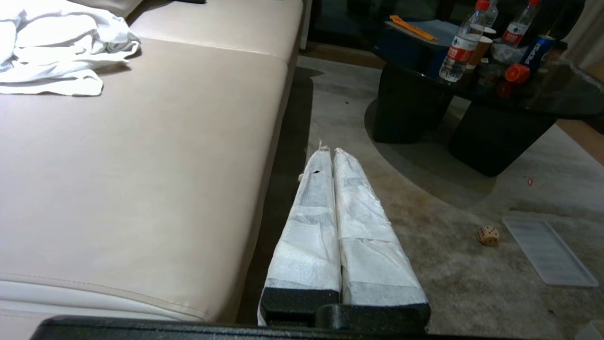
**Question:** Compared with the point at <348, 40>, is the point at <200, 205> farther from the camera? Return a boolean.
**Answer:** False

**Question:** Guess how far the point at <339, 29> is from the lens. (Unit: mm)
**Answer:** Approx. 2328 mm.

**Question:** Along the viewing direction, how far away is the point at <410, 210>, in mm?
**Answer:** Approx. 1103 mm.

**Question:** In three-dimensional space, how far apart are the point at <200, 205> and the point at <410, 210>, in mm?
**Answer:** Approx. 871 mm.

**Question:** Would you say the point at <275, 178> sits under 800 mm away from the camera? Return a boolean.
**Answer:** False

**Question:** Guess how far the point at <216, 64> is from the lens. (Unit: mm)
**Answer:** Approx. 761 mm.

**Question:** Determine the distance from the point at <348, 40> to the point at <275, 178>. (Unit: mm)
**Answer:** Approx. 1725 mm.

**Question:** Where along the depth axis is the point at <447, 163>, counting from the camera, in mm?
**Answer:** Approx. 1375 mm.

